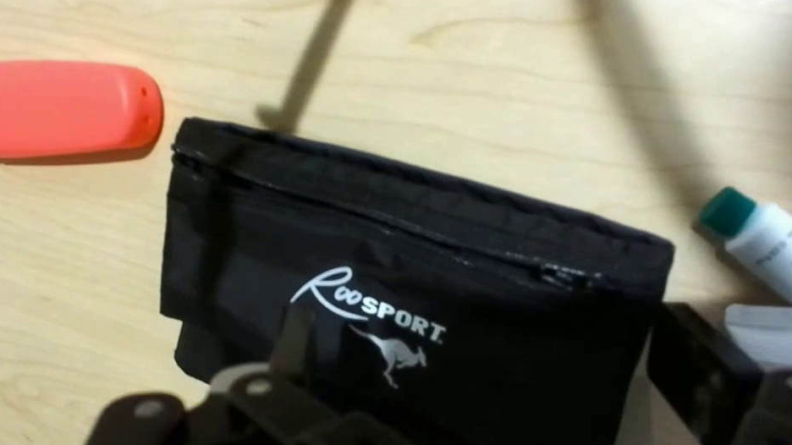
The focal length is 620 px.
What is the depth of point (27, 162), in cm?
29.9
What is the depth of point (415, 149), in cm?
20.7
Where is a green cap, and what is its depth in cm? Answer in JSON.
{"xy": [726, 211], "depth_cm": 15.8}
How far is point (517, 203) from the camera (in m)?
0.180
